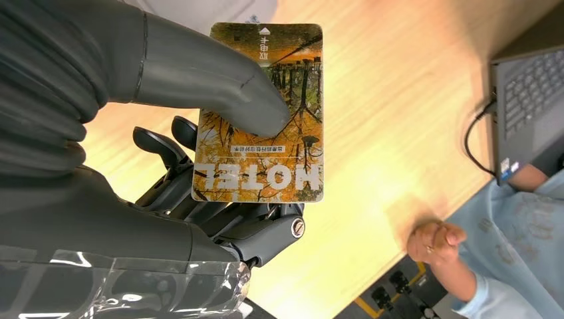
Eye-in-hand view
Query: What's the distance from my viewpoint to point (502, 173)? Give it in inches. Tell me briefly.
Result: In camera coordinates, point (502, 173) has a depth of 18.6 inches.
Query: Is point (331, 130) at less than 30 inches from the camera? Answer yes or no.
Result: Yes
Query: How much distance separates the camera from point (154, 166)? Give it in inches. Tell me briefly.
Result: From where the picture was taken, point (154, 166) is about 9.7 inches away.
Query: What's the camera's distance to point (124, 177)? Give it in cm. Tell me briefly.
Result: From the lens, point (124, 177) is about 23.9 centimetres away.
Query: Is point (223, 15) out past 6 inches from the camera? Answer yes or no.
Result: Yes
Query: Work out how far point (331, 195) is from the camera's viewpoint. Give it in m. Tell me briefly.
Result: Relative to the camera, point (331, 195) sits at a depth of 0.351 metres.
